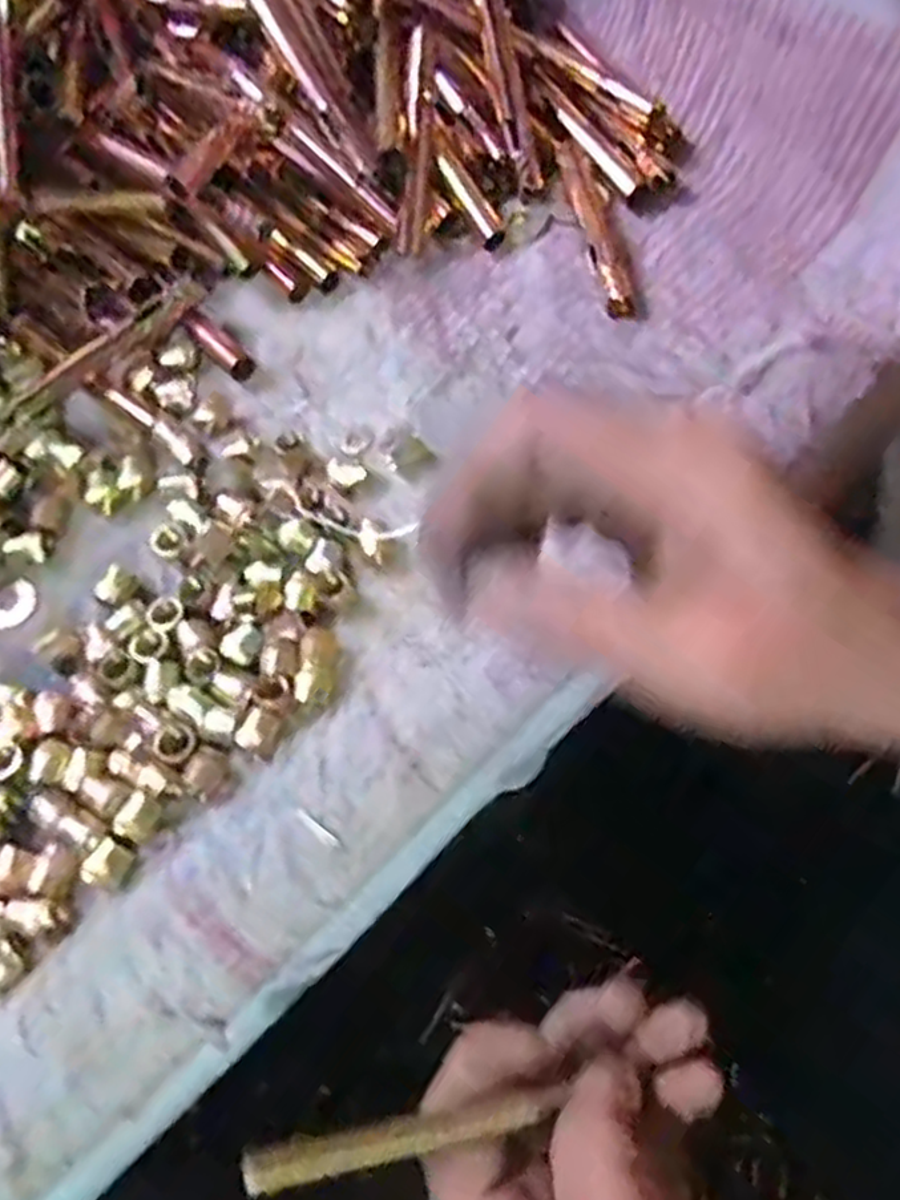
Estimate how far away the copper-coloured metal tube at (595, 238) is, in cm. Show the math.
Endpoints: (567, 140), (631, 320)
Physical span ≈ 7.6 cm
Span in the image = √((631 − 567)² + (320 − 140)²) = 191 px
Focal length ≈ 890 px
Depth = focal length × physical span / span in the image = 890 × 7.6 / 191 = 35.4 cm
